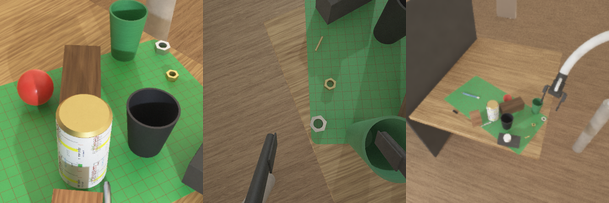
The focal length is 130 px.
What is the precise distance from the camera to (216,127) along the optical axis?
868 millimetres

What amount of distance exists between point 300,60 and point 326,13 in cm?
9.9

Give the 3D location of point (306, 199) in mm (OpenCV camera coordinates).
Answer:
(10, 574, 804)

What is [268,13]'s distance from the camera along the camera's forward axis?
37.97 inches

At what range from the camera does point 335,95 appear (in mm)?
244

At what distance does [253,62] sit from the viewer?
3.014 feet

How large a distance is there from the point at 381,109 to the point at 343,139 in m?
0.085

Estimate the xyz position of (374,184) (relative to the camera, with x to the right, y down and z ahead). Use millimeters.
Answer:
(114, 133, 225)

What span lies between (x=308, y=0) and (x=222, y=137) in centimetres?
92.5

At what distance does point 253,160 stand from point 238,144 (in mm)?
145

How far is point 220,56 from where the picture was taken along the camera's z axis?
0.931 metres

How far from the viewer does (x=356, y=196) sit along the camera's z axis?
22.4cm

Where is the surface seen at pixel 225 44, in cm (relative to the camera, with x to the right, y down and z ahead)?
(-59.3, -42.9, 94.2)

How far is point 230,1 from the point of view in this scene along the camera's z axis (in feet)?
3.238

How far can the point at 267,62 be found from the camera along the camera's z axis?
916 mm

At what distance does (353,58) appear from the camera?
252mm
